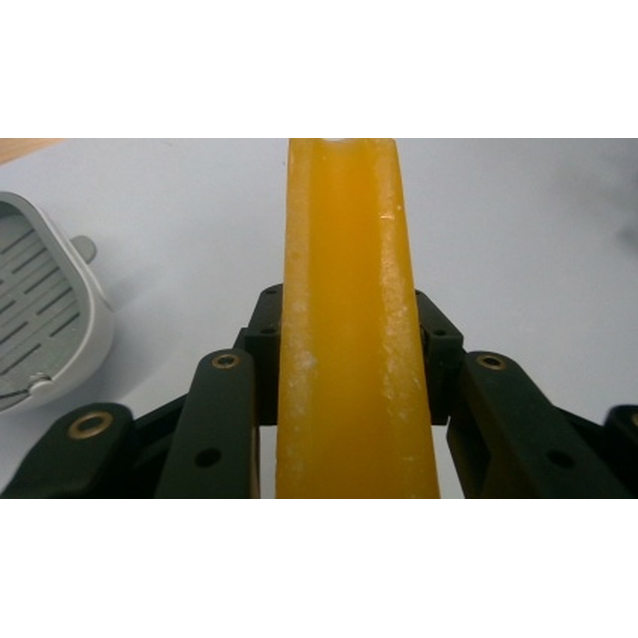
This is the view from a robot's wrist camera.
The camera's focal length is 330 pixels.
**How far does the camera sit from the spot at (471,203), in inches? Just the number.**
11.6

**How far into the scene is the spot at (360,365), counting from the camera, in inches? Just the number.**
2.9

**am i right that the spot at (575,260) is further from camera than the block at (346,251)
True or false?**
True.

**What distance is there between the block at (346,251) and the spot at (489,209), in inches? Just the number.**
10.7

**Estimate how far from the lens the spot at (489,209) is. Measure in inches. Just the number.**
11.6

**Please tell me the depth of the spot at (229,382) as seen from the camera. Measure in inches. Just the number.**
2.7

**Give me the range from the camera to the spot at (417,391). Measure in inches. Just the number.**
2.8

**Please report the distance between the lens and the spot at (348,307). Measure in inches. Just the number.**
3.1

